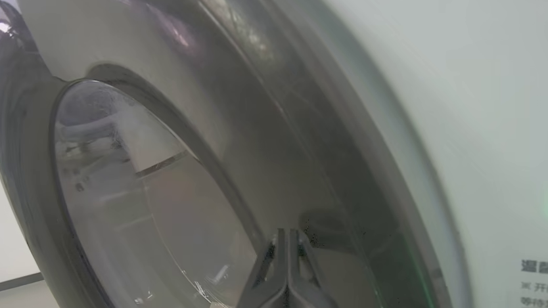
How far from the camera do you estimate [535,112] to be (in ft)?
0.287

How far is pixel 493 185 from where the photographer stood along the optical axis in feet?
0.316

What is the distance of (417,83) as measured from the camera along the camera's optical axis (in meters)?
0.104

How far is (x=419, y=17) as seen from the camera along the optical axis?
0.326 feet

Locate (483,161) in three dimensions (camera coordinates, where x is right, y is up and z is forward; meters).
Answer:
(0.064, -0.002, 0.097)

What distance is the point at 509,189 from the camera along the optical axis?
9.4 centimetres

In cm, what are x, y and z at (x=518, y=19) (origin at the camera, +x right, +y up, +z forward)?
(6.4, 3.5, 8.5)

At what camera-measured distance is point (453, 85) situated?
0.098 metres

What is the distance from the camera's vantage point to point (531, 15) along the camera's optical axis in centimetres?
8.3

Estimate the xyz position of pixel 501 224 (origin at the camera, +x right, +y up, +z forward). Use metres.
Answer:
(0.069, -0.021, 0.095)

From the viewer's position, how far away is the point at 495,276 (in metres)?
0.098

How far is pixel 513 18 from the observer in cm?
8.6
